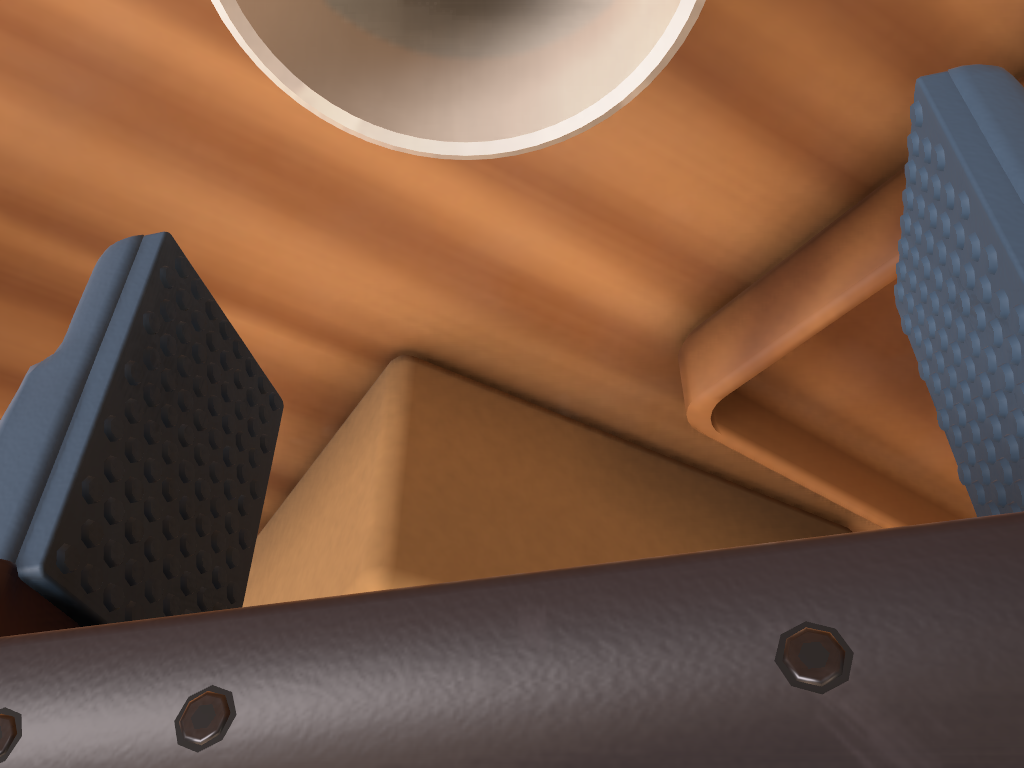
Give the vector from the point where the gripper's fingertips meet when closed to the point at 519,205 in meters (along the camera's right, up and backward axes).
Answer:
(-0.002, 0.040, -0.166)

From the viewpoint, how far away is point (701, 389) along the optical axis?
315mm

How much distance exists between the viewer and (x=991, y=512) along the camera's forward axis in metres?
0.103

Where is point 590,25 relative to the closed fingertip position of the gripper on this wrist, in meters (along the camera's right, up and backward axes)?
(0.011, 0.056, -0.057)

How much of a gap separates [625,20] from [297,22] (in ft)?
0.203

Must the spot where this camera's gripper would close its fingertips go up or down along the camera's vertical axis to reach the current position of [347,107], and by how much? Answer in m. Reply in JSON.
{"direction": "up", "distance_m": 0.035}

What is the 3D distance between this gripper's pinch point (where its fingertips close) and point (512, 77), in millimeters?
75

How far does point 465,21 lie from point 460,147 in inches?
1.74

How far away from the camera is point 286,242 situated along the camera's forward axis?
0.308 m

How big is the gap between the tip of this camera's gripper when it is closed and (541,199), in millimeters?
169

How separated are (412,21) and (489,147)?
4.4 cm

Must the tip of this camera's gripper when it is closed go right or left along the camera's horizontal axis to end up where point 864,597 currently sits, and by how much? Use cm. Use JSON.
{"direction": "right", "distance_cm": 1.9}

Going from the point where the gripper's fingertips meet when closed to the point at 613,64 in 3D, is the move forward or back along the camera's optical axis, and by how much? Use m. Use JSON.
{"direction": "forward", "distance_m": 0.043}

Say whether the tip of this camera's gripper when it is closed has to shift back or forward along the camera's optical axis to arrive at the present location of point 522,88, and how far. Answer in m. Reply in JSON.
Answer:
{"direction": "forward", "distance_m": 0.056}

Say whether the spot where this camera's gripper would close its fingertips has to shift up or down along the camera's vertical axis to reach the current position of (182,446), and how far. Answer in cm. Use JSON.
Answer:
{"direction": "down", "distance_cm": 2.4}

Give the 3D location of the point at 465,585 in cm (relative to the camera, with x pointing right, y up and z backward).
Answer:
(-0.4, -1.5, -7.0)

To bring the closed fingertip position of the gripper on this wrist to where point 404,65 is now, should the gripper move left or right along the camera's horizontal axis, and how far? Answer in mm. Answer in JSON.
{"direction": "left", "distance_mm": 27}

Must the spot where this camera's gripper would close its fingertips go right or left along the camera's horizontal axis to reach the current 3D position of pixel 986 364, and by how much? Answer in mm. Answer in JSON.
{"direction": "right", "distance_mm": 44}

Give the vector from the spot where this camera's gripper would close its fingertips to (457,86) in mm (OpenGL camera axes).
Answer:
(-16, 44, -59)

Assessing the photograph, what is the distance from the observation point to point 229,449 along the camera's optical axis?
13.0 cm
